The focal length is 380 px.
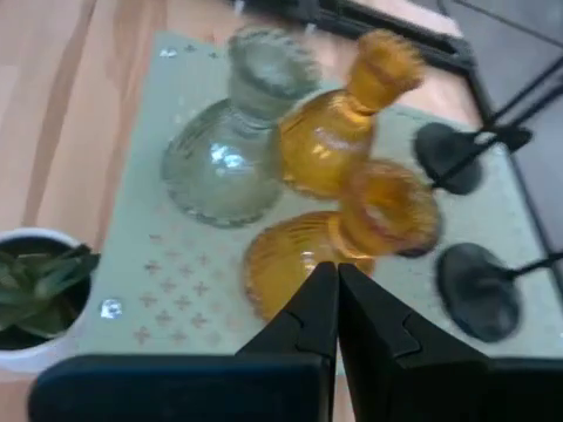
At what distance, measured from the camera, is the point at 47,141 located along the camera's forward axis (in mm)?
342

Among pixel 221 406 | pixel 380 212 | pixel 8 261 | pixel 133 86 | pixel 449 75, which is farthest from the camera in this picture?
pixel 449 75

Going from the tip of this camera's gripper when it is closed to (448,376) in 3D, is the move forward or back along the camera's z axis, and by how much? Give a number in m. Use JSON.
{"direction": "back", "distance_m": 0.069}

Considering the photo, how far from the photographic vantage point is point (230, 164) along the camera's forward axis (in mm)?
188

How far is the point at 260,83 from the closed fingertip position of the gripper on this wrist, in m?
0.09

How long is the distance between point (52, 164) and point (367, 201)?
0.975 ft

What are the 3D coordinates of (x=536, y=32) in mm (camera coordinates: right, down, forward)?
(2401, -1683, 3435)

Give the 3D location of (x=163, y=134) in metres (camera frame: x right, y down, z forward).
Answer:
(-0.068, -0.044, 0.225)

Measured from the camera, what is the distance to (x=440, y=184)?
284mm

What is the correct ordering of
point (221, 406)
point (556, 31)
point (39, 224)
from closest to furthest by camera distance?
1. point (221, 406)
2. point (39, 224)
3. point (556, 31)

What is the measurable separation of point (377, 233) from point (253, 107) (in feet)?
0.24

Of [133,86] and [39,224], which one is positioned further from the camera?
[133,86]

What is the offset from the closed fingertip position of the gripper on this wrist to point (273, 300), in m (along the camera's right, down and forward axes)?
(-0.020, 0.025, 0.079)

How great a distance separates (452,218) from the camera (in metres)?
0.28

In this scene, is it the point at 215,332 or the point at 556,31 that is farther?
the point at 556,31

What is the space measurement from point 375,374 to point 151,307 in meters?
0.14

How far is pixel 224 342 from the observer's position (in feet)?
0.59

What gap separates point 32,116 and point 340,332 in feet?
1.20

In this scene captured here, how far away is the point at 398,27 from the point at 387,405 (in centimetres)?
69.8

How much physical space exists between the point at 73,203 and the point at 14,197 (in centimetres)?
4.1

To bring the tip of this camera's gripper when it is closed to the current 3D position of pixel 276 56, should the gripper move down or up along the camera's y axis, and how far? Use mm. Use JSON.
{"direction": "up", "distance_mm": 82}

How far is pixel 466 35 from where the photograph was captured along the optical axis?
9.398 feet

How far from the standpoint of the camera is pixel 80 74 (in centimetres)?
38.7

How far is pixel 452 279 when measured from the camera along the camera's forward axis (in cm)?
23.7

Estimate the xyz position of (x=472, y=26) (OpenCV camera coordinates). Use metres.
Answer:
(1.542, -1.493, 2.986)

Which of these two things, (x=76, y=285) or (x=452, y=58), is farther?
(x=452, y=58)

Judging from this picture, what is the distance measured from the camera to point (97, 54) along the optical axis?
1.331ft
